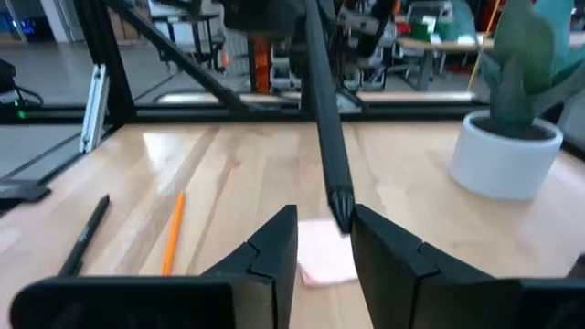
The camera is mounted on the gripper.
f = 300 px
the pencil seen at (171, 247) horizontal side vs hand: left
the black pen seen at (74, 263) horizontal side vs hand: left
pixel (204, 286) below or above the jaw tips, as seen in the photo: below
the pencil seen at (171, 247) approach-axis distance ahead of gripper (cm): 13.4
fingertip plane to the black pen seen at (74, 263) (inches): 4.4
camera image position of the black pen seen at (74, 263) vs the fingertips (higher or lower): lower
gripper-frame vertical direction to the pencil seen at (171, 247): down
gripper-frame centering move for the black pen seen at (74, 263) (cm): left 20.2 / down 11.3
